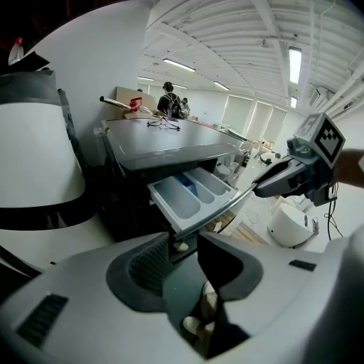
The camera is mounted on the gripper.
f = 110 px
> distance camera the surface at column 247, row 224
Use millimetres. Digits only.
1481
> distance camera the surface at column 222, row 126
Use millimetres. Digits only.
5339
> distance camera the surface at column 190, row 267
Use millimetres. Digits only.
733
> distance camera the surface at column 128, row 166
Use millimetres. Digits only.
158
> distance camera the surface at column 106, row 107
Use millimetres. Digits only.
972
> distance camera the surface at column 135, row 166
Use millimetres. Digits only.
159
